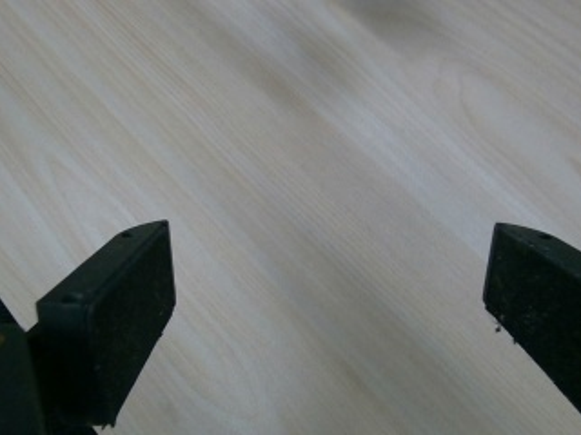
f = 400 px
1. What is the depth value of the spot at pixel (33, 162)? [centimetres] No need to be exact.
22 centimetres.
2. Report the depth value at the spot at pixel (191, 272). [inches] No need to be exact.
8 inches.
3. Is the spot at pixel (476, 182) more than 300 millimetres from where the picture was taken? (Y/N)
N.
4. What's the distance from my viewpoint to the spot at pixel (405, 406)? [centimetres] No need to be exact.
18 centimetres.
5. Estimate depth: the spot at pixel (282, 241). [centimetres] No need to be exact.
20 centimetres.
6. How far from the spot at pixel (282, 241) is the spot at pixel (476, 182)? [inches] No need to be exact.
4 inches.
